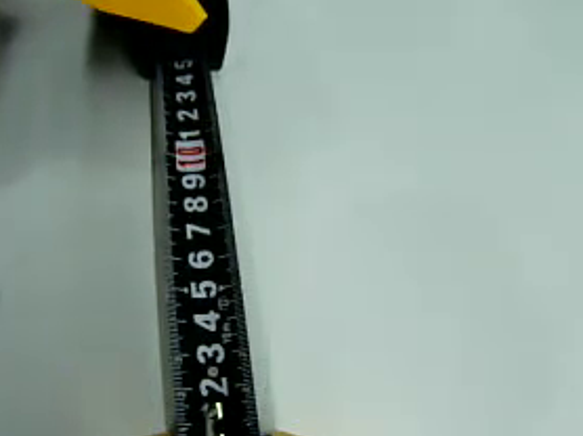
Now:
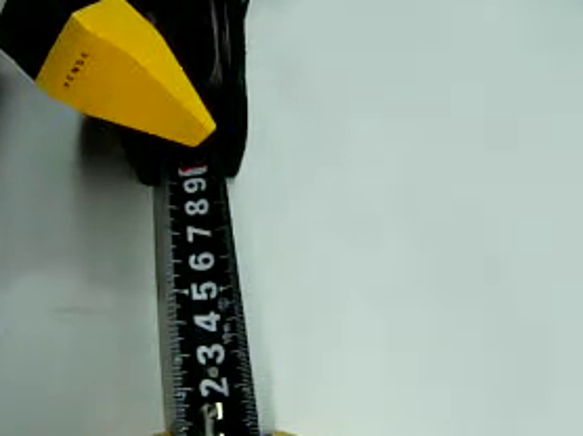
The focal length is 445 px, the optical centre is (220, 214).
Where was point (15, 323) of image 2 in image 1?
[24, 199]
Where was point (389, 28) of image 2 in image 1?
out of view
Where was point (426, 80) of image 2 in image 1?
[390, 5]
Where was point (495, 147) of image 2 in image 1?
[454, 58]
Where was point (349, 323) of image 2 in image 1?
[321, 186]
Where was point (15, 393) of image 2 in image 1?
[20, 258]
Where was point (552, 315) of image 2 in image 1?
[515, 195]
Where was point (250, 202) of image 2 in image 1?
[232, 93]
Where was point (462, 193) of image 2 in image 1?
[422, 90]
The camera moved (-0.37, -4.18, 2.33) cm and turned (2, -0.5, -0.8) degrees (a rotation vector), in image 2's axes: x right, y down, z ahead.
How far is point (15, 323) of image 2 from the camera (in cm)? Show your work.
In image 1: (24, 199)
Lens distortion: too large to triangulate
Depth ≈ 15.0 cm
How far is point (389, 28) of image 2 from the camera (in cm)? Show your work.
In image 1: out of view, so can't triangulate
Depth ≈ 21.6 cm
